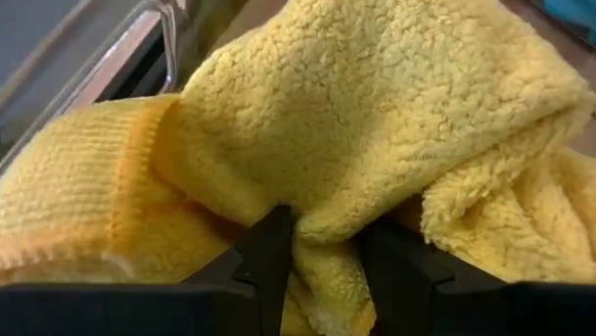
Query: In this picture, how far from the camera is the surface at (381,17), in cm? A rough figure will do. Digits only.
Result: 7
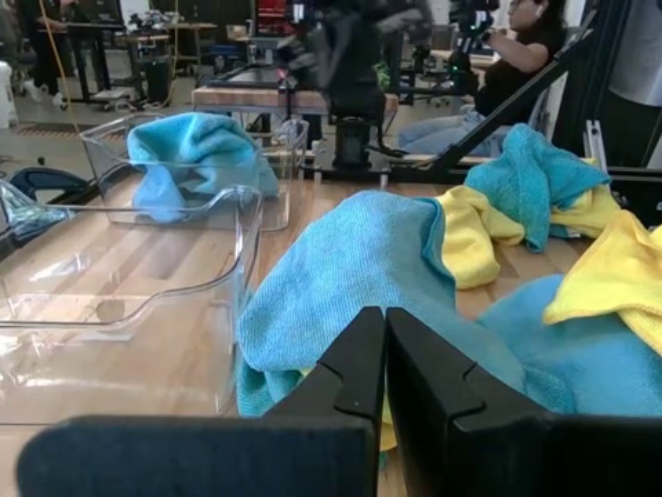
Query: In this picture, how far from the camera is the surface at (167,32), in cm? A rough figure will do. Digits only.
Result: 451
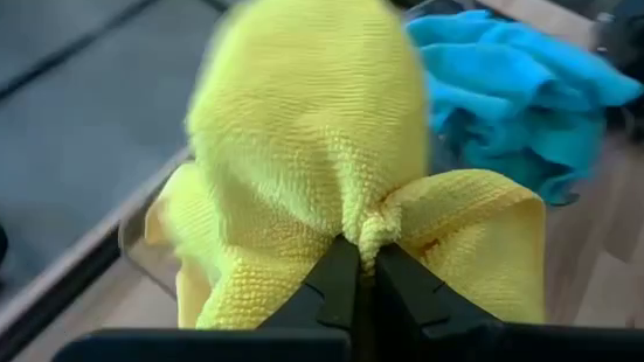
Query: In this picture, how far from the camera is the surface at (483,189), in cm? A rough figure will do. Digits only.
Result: 11
